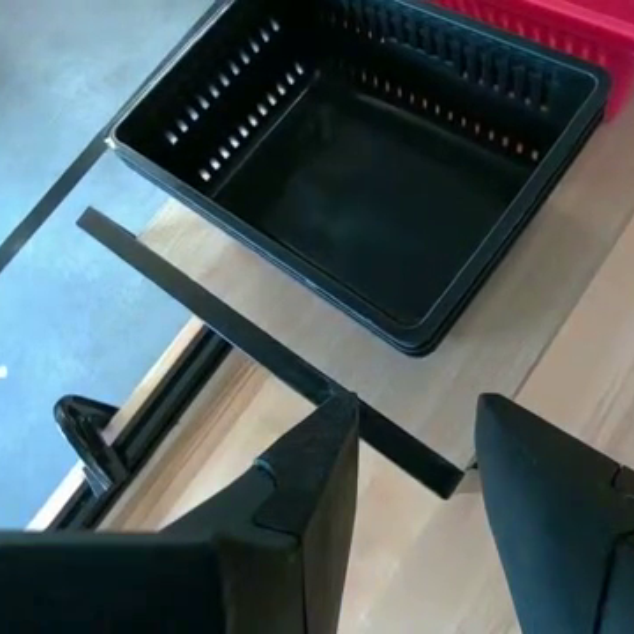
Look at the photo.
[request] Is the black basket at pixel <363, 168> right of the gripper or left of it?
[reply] left
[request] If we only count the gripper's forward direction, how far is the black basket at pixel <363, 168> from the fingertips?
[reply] 0.175 meters
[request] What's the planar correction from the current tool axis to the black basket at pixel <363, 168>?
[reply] 0.016 meters to the left / 0.032 meters up
